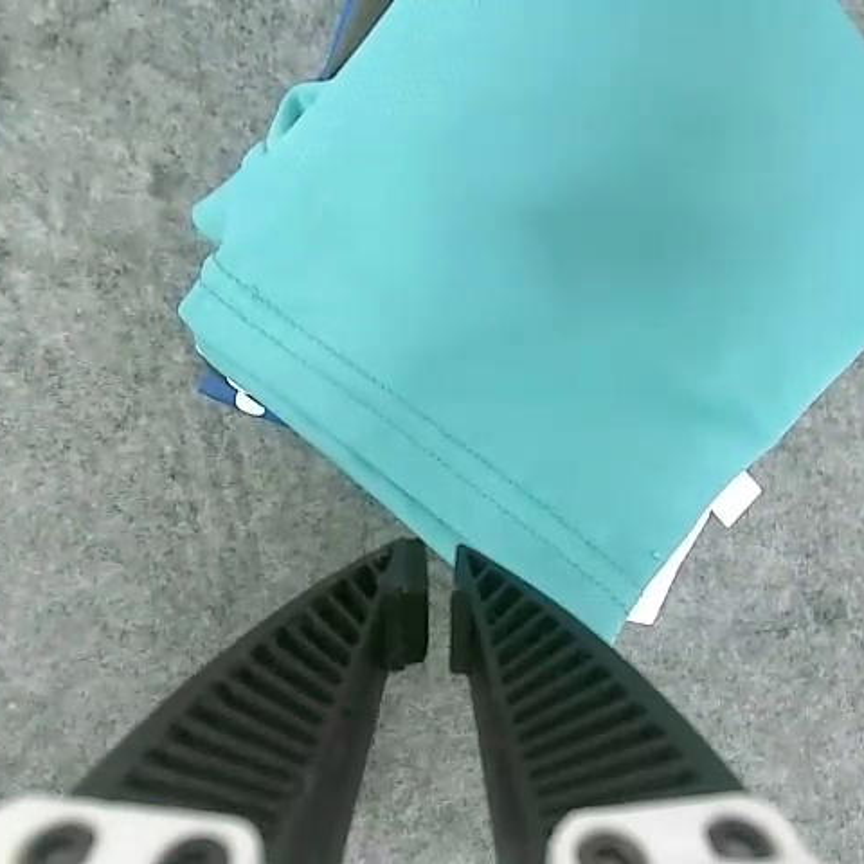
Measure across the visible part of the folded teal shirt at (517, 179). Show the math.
Physical span ≈ 14.1 cm
Edges: (359, 45), (799, 417)
Span in pixels = √((799 - 359)² + (417 - 45)²) = 576 px
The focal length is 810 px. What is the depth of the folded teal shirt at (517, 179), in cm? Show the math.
Depth = focal length · physical span / span in pixels = 810 · 14.1 / 576 = 19.8 cm
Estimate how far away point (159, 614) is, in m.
0.268
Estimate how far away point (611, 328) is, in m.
0.201
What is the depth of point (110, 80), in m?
0.247
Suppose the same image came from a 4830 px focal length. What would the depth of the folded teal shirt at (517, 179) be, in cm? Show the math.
Depth = focal length · physical span / span in pixels = 4830 · 14.1 / 576 = 118.2 cm
